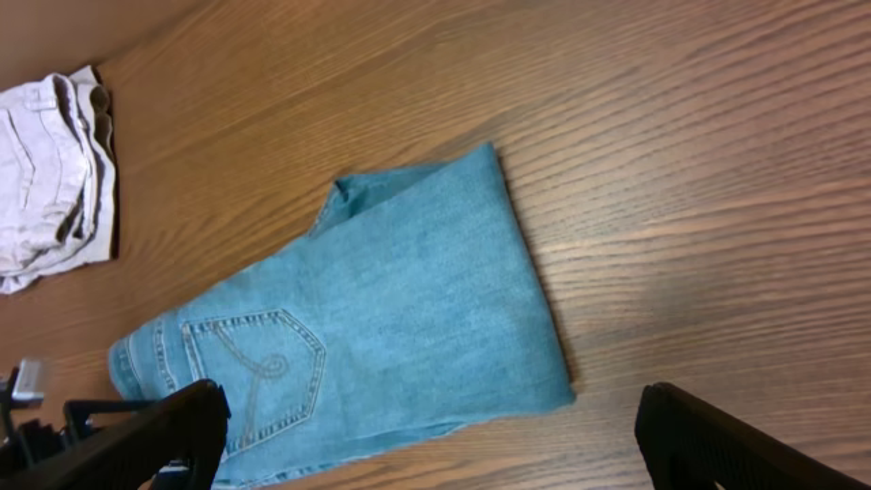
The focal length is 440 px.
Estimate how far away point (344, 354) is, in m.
0.379
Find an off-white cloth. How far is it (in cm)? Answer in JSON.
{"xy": [56, 123], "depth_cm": 55.3}
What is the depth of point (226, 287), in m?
0.445
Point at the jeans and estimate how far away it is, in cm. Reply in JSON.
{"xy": [373, 342], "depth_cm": 37.1}
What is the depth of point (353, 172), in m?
0.431
